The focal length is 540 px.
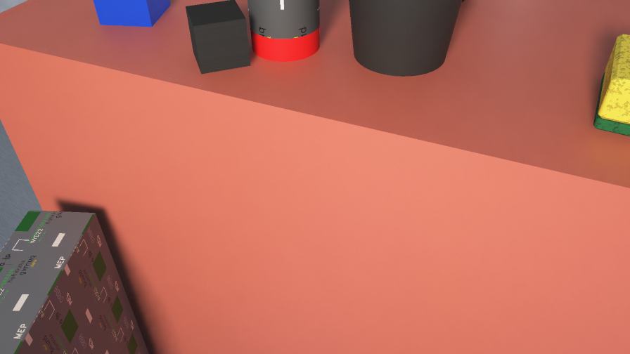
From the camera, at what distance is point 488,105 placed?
0.290 meters

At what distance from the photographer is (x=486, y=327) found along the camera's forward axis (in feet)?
1.081

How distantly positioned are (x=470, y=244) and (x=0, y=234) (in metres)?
1.855

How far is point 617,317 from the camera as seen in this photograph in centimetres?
28.3

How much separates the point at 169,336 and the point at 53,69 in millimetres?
286

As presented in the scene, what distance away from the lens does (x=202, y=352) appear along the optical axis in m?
0.517

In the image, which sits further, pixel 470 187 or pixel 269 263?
pixel 269 263

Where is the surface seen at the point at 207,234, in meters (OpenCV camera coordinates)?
(-0.078, 0.042, 0.392)

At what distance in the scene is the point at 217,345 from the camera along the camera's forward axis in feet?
1.623

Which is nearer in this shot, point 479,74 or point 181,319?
point 479,74

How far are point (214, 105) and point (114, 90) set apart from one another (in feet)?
0.246

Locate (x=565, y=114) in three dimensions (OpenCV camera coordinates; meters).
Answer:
(0.132, -0.033, 0.282)

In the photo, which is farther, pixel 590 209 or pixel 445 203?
pixel 445 203

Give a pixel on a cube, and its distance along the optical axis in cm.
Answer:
[219, 36], 31.0 cm

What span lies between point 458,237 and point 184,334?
31.7cm

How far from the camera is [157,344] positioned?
1.799 ft

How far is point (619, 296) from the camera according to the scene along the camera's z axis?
27.4 centimetres

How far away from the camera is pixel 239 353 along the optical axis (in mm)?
486
